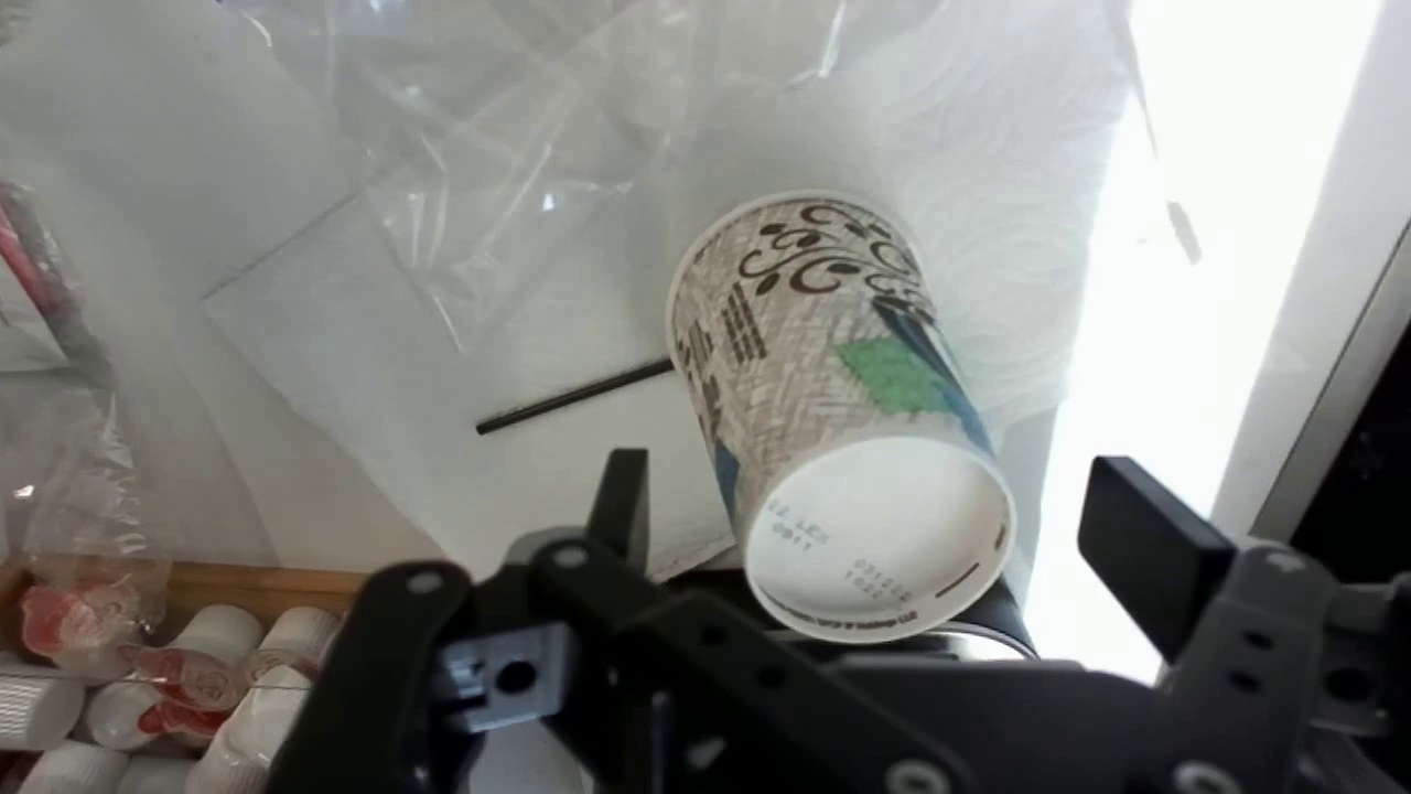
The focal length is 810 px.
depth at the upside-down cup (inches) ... 7.0
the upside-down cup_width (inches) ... 2.5
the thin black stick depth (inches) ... 11.3
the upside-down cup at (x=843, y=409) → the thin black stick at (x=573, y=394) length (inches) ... 5.3
